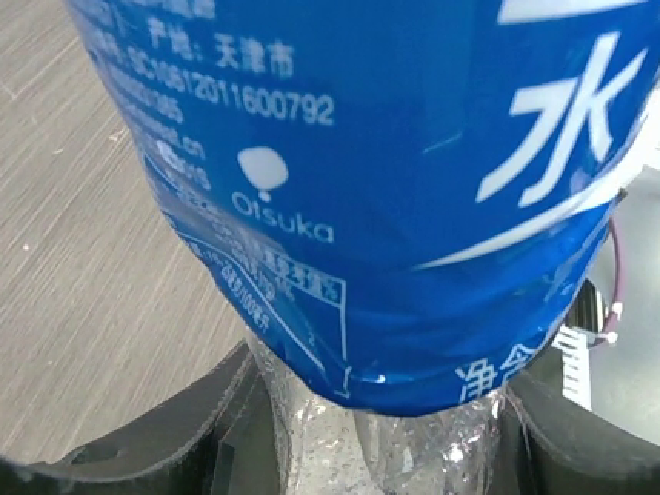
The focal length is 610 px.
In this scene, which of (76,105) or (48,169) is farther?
(76,105)

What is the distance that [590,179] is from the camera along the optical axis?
2.31 inches

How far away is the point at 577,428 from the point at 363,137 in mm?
56

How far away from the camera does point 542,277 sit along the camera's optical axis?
0.066 meters

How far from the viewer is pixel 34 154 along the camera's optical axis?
479 mm

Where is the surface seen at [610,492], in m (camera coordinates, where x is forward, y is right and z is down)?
(0.048, 0.024, 0.021)

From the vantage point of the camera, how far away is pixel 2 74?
20.65 inches

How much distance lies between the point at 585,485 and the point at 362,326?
2.8 centimetres

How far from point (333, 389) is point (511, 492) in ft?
0.105

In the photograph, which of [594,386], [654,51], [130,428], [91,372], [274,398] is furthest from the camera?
[594,386]

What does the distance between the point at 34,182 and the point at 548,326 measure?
18.08 inches

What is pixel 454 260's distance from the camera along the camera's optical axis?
0.060 meters

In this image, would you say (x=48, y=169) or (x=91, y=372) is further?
(x=48, y=169)

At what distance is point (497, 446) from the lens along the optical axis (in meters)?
0.095

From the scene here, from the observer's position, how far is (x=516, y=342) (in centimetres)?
7.3

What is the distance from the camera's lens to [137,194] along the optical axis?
18.75 inches

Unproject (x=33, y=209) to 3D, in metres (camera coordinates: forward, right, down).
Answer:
(0.445, -0.208, -0.026)

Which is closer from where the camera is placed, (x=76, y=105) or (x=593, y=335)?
(x=593, y=335)

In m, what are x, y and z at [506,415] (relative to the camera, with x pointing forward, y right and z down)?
(0.091, 0.027, 0.026)

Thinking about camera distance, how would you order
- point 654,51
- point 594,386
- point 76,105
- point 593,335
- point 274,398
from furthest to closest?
point 76,105, point 593,335, point 594,386, point 274,398, point 654,51

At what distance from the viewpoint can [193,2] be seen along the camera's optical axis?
0.154 feet

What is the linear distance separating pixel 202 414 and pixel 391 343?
38 mm

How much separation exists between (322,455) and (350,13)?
89 millimetres
